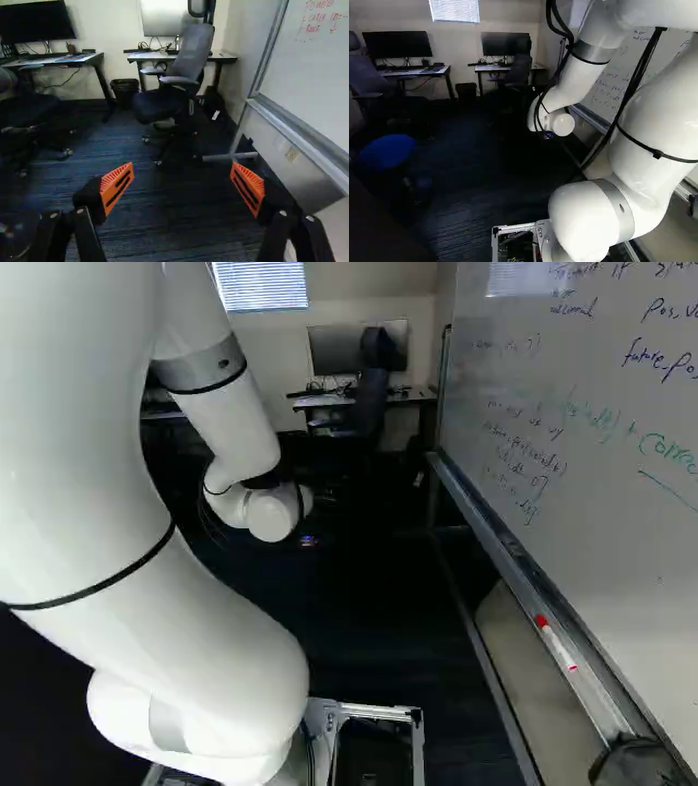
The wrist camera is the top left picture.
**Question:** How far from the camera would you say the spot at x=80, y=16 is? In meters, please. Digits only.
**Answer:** 1.46

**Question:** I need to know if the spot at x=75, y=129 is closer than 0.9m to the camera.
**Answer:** no

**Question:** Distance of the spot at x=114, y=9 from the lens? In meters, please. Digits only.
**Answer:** 1.45

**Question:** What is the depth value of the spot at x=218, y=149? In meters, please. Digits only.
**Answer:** 1.40

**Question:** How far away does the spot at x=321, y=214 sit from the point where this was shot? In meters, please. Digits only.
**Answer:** 0.62

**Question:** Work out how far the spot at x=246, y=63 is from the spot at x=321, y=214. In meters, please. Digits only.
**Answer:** 1.40

